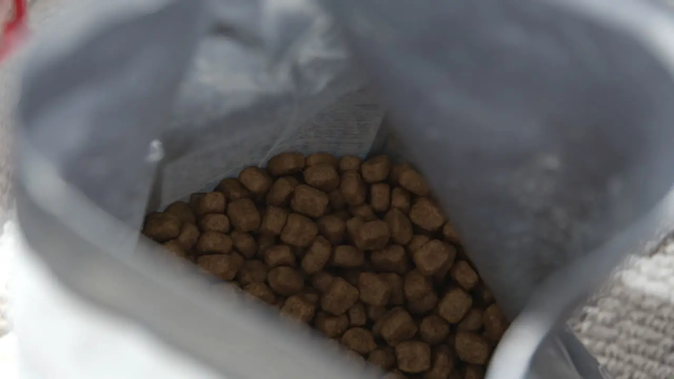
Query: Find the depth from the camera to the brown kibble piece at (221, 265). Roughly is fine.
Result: about 14 inches
